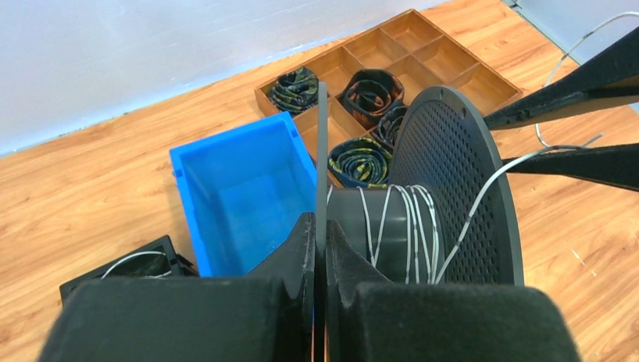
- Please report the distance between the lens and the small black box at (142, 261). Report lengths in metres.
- 0.391 meters
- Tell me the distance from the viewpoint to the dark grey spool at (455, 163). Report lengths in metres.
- 0.152 meters
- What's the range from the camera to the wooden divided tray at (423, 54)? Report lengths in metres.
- 0.601 meters
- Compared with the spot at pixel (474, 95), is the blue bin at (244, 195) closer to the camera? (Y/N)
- Y
